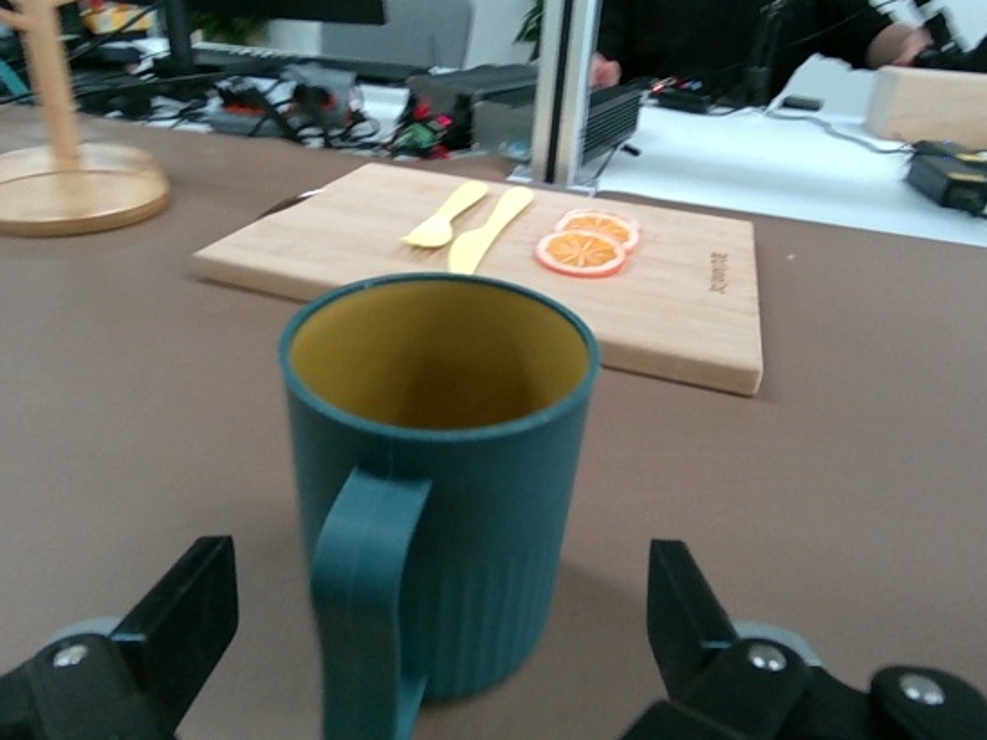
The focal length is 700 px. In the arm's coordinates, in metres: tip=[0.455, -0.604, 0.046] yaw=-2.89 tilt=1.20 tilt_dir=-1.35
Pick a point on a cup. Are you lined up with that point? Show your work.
Cup: at (464, 470)
Where the gripper would land, going straight down: (441, 579)
Gap right in the image: about 0.004 m
Gap up in the image: about 0.001 m
Image right, in the arm's axes = (cos(yaw), sin(yaw)) = (cos(-2.89), sin(-2.89)) = (-0.969, -0.249)
Image up, in the arm's axes = (-sin(yaw), cos(yaw)) = (0.249, -0.969)
Move = gap right * image right + gap up * image up = 0.004 * (-0.969, -0.249) + 0.001 * (0.249, -0.969) = (-0.004, -0.002) m
Target = tip + move = (0.455, -0.604) + (-0.004, -0.002) = (0.451, -0.606) m
Length of the move = sqrt((-0.004)^2 + (-0.002)^2) = 0.004 m
Lined up (within 0.02 m)? 0.004 < 0.02, so yes
